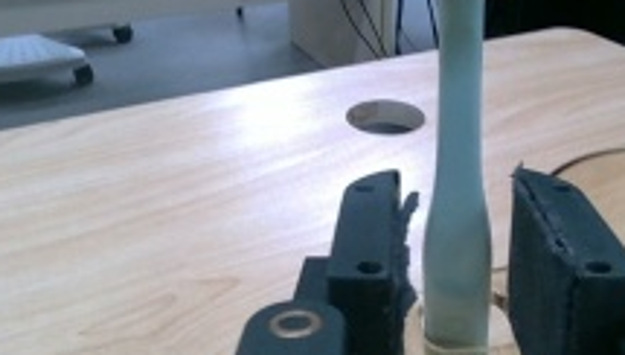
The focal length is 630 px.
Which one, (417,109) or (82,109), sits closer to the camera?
(417,109)

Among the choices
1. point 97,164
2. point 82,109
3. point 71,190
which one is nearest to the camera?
point 71,190

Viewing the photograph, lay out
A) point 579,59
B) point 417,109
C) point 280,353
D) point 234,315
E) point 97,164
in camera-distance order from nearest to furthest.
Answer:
point 280,353
point 234,315
point 97,164
point 417,109
point 579,59

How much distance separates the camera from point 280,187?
1.073 ft

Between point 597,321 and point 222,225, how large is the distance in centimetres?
24.1

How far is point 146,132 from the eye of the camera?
1.251 feet

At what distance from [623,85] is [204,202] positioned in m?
0.31

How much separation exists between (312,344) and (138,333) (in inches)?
7.56

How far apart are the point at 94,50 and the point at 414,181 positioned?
1970mm

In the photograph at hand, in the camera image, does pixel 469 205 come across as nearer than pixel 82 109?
Yes

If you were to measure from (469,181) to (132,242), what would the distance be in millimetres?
219

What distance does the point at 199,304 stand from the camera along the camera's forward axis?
257 millimetres

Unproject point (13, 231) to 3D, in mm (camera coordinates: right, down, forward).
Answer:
(-134, 25, 304)

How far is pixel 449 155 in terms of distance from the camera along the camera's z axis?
0.10 metres

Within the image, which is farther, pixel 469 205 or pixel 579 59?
pixel 579 59

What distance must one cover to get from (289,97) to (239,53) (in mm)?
1714

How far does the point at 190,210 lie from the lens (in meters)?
0.31

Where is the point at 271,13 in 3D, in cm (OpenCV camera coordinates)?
(-14.3, -61.1, 239.7)

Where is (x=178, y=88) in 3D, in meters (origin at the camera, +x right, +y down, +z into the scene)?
(-0.371, -0.251, 1.856)

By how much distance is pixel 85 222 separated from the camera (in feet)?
1.01

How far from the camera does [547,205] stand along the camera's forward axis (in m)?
0.09

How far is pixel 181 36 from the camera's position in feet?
7.27

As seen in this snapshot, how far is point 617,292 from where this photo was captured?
0.07m
